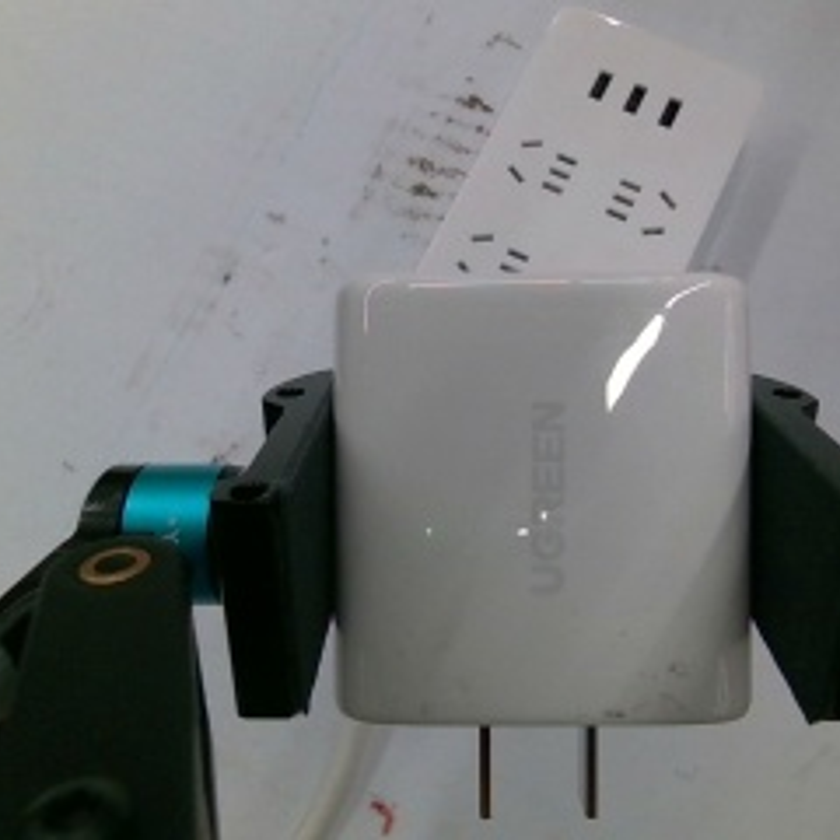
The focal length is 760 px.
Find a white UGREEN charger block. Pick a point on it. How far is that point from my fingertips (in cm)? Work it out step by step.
Where the fingertips would meet: pixel (530, 433), depth ≈ 11.2 cm
White UGREEN charger block: pixel (540, 397), depth ≈ 8.9 cm
Forward = object depth - fingertip depth = 8.9 - 11.2 = -2.3 cm
Right of the fingertips ≈ -0.1 cm
Down from the fingertips ≈ -0.5 cm
Distance = √(forward² + right² + down²) = √((-2.3)² + (-0.1)² + (-0.5)²) = 2.4 cm
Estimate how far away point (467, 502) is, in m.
0.09
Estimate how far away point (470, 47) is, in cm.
32.6
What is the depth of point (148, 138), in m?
0.32
